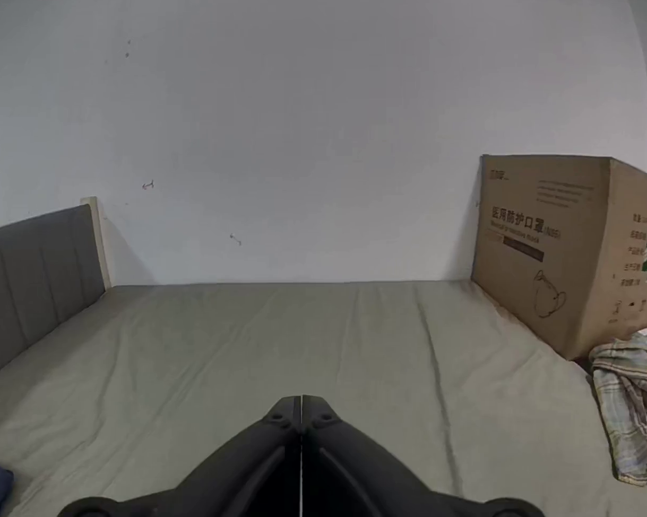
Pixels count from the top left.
- camera range to pixel x=227, y=239: 105.6 cm.
- sensor-to-pixel x=464, y=101 distance: 95.7 cm.
- depth reading for pixel x=488, y=482: 31.0 cm.
